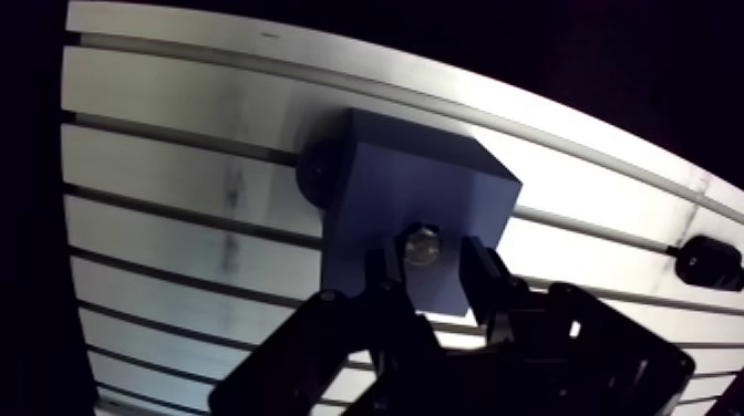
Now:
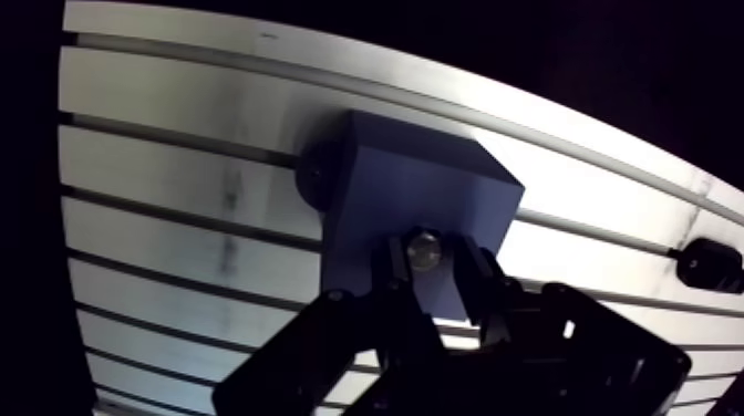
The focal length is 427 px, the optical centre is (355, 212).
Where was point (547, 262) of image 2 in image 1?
[546, 260]
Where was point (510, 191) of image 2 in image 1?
[508, 188]
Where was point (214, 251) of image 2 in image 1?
[215, 249]
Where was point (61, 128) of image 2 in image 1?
[64, 127]
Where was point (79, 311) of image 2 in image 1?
[81, 309]
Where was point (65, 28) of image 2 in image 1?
[68, 28]
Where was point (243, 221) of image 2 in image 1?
[244, 219]
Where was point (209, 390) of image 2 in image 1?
[210, 388]
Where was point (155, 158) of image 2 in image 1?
[157, 157]
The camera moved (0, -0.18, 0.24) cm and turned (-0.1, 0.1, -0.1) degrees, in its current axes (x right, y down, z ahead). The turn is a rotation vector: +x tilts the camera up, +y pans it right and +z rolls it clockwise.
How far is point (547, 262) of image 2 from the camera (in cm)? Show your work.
Same point in image 1: (546, 260)
Lens distortion: too large to triangulate
Depth by eye ≈ 27.5 cm
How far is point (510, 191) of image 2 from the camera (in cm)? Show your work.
Same point in image 1: (508, 188)
Lens distortion: too large to triangulate
Depth by eye ≈ 17.4 cm
